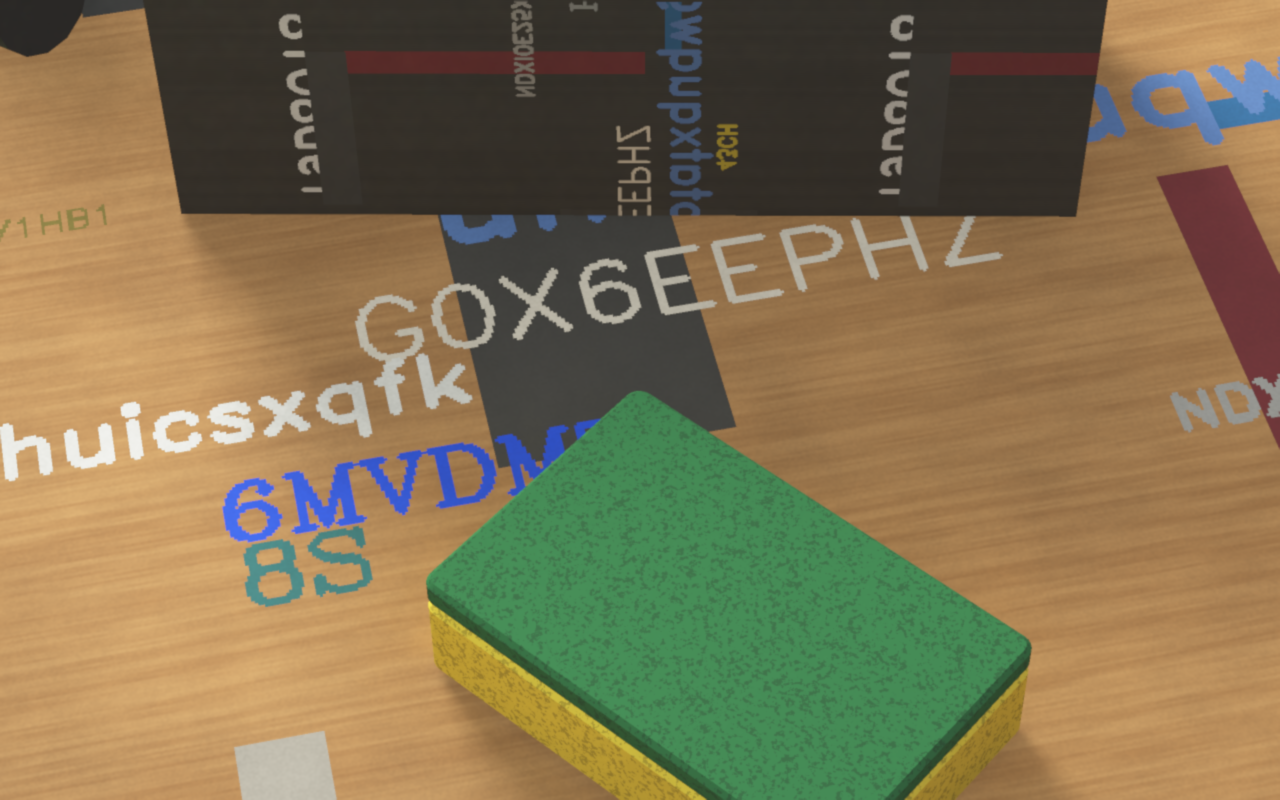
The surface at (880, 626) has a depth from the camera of 55.3 cm.
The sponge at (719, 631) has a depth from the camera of 55.3 cm.
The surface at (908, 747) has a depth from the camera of 53.6 cm.
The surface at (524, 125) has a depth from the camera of 63.5 cm.
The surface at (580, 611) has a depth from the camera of 55.6 cm.
